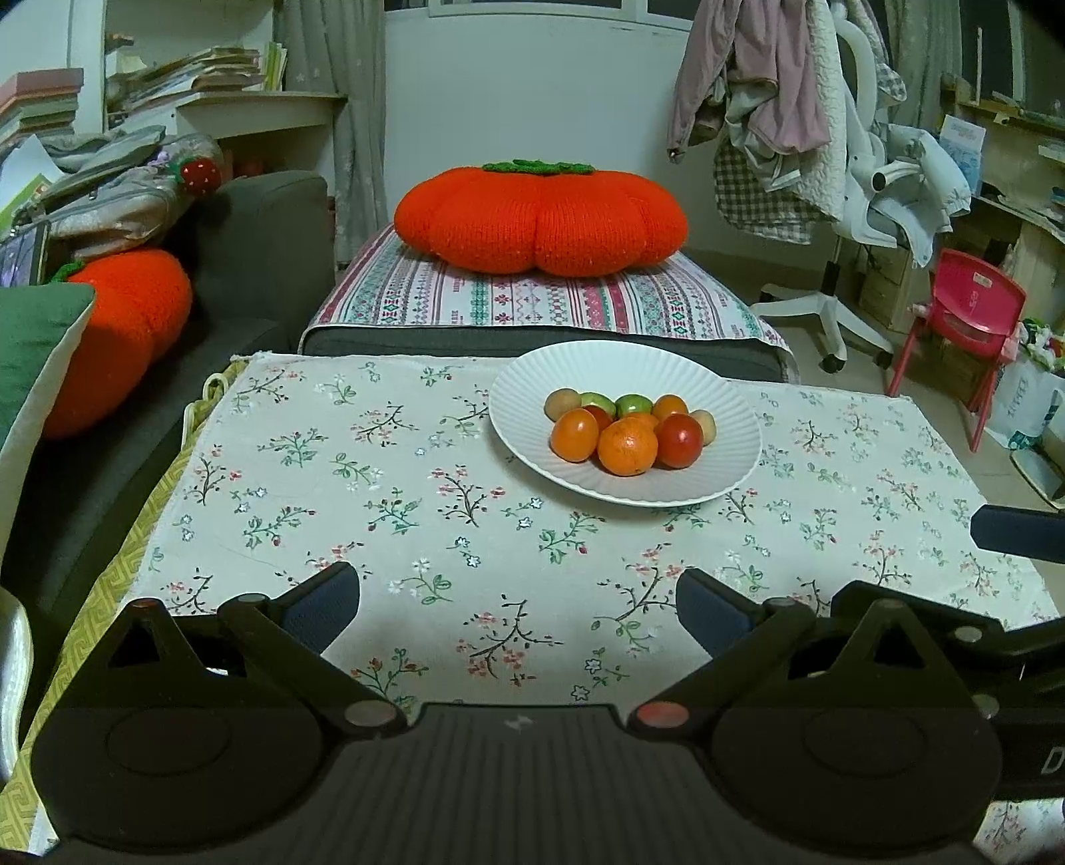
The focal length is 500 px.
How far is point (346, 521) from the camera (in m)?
0.326
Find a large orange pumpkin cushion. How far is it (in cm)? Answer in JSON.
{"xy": [541, 218], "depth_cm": 48.0}
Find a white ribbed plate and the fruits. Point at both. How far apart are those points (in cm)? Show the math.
White ribbed plate: at (679, 383), depth ≈ 43.1 cm
Fruits: at (628, 433), depth ≈ 33.8 cm
Gap across the image ≈ 8.6 cm
Depth gap = 43.1 - 33.8 = 9.3 cm
Distance = √(gap across the image² + depth gap²) = √(8.6² + 9.3²) = 12.7 cm
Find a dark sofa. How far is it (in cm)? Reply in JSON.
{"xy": [267, 253], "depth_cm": 50.9}
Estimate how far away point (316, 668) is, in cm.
6.9
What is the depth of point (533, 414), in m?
0.393
